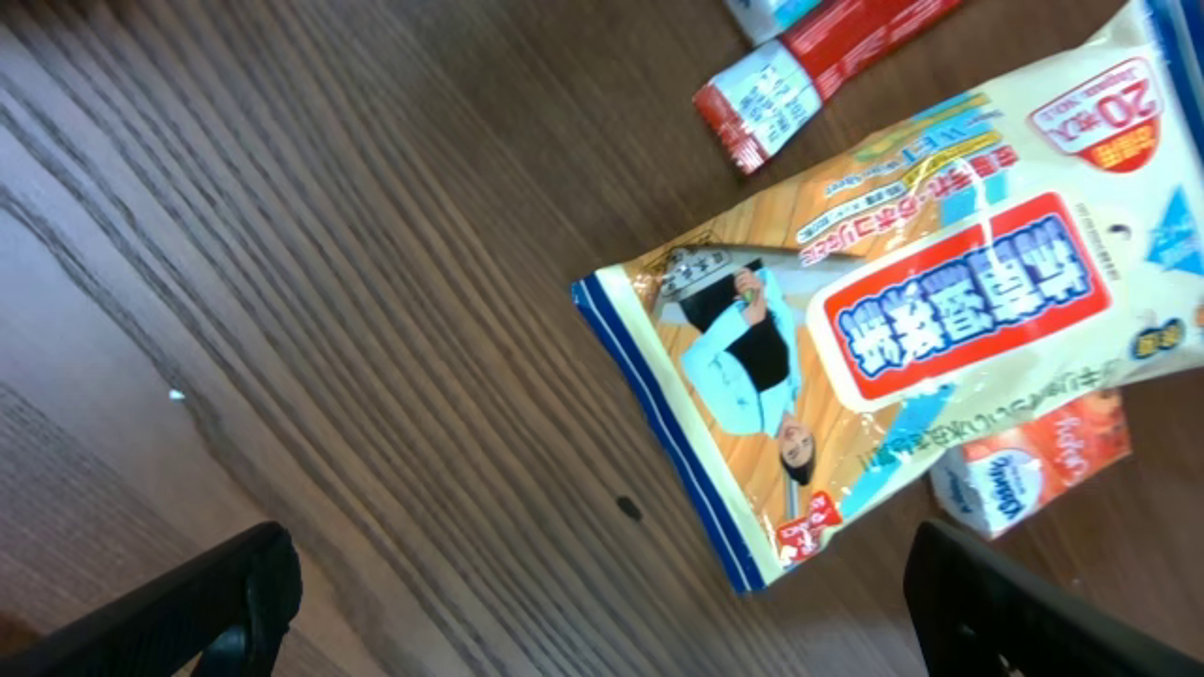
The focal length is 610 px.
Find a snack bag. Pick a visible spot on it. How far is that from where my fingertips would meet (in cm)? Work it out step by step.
Where the fingertips would meet: at (597, 556), depth ≈ 9.5 cm
Snack bag: at (950, 283), depth ≈ 20.6 cm
Ahead = object depth − fingertip depth = 20.6 − 9.5 = 11.1 cm
Right of the fingertips ≈ 11.9 cm
Down from the fingertips ≈ -5.3 cm
Straight-line distance = √(ahead² + right² + down²) = √(11.1² + 11.9² + (-5.3)²) = 17.1 cm
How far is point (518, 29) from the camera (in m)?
0.197
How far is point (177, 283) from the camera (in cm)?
19.8
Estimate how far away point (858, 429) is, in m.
0.221
